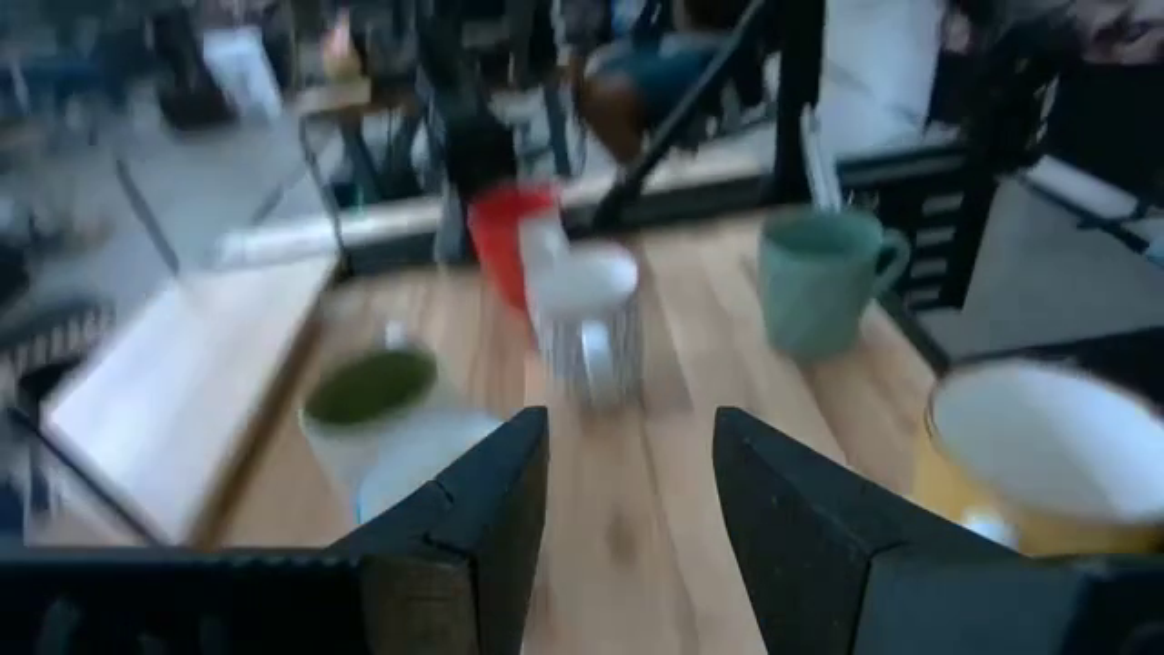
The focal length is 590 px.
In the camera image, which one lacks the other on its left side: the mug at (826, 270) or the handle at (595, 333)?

The handle.

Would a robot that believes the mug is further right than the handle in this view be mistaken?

No.

